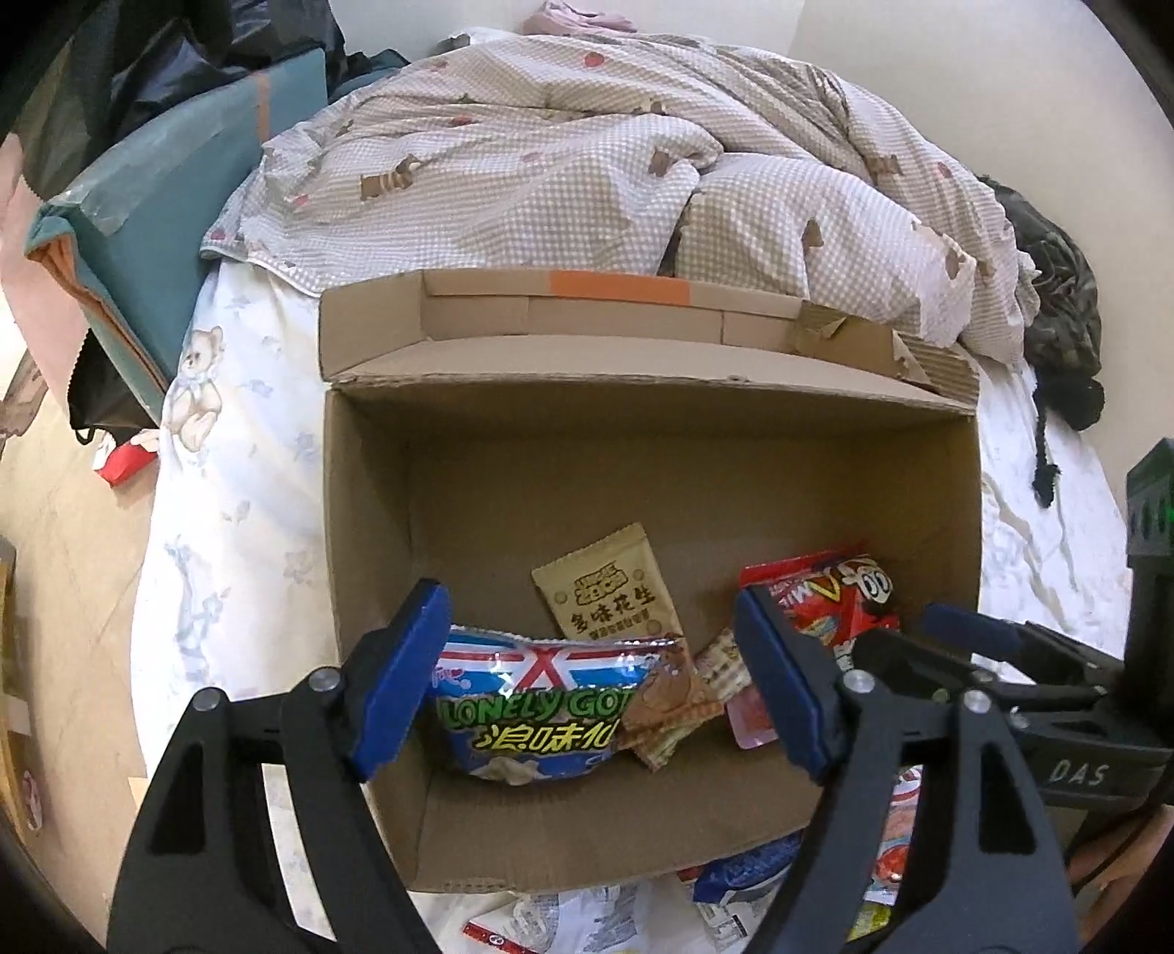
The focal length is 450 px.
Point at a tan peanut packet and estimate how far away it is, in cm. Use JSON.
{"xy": [610, 588], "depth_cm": 21.4}
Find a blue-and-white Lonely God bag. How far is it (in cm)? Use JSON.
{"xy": [536, 720], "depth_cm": 15.5}
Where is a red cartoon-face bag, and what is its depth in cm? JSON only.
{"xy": [837, 595], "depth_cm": 20.0}
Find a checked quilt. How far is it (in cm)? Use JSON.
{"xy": [588, 162], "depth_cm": 33.4}
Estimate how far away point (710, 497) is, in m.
0.238
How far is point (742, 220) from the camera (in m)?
0.326
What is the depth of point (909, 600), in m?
0.210
